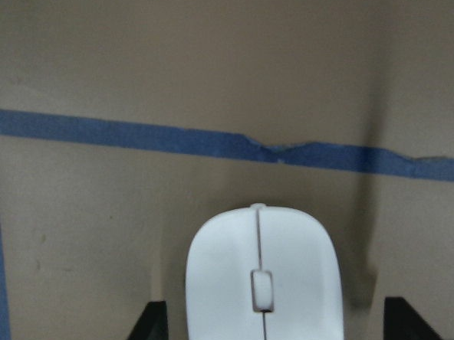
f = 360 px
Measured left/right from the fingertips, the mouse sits 0.5 cm left.
